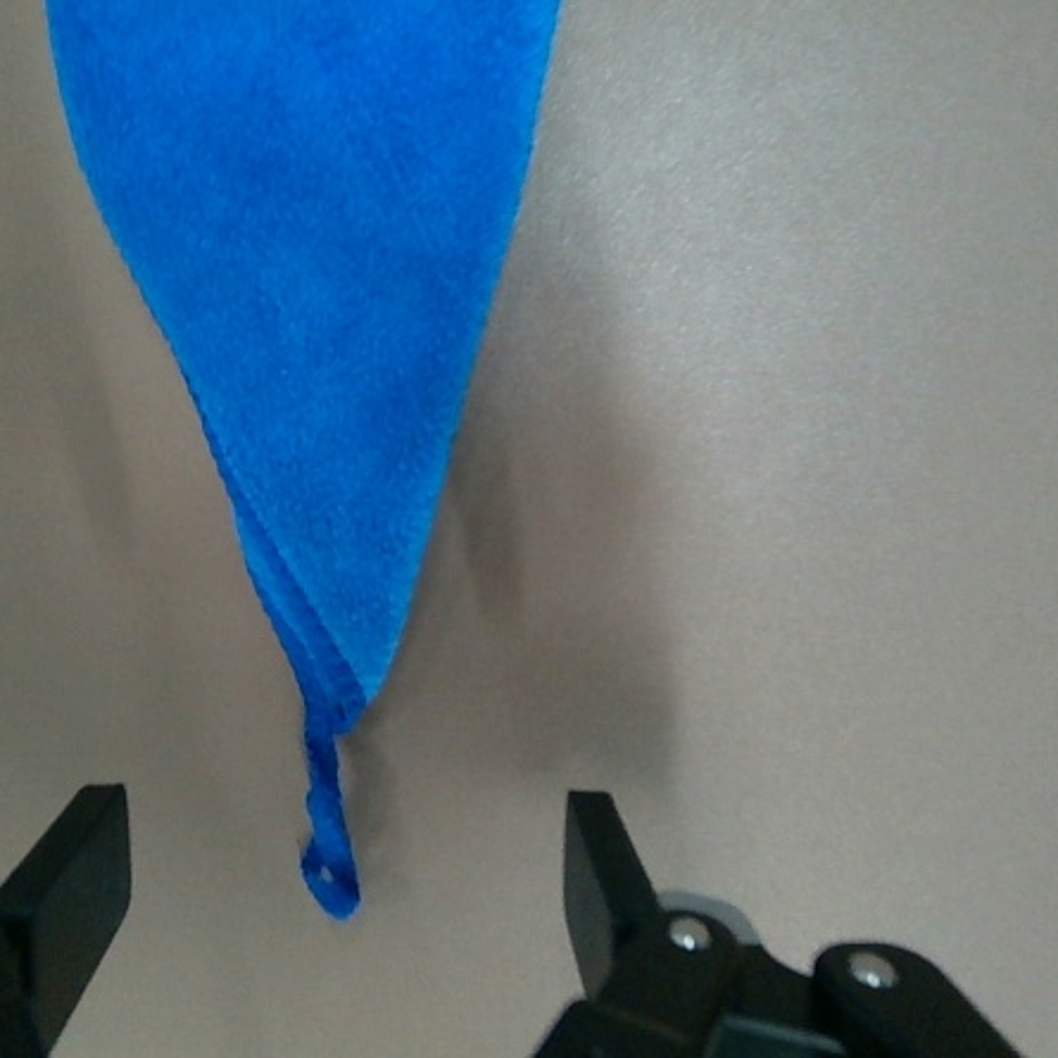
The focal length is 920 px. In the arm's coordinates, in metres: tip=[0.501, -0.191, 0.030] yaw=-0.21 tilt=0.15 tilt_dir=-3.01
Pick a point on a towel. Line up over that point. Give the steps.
Towel: at (300, 96)
Where the gripper would land: (385, 745)
Gap right in the image ≈ -0.011 m
Gap up in the image ≈ 0.130 m
Image right, in the arm's axes = (cos(yaw), sin(yaw)) = (cos(-0.21), sin(-0.21)) = (0.978, -0.208)
Image up, in the arm's axes = (-sin(yaw), cos(yaw)) = (0.208, 0.978)
Move = gap right × image right + gap up × image up = -0.011 × (0.978, -0.208) + 0.130 × (0.208, 0.978) = (0.016, 0.129) m
New position = tip + move = (0.501, -0.191) + (0.016, 0.129) = (0.517, -0.062) m
Length of the move = √(0.016² + 0.129²) = 0.130 m
Already lined up (within 0.02 m)? 0.130 ≥ 0.02, so no
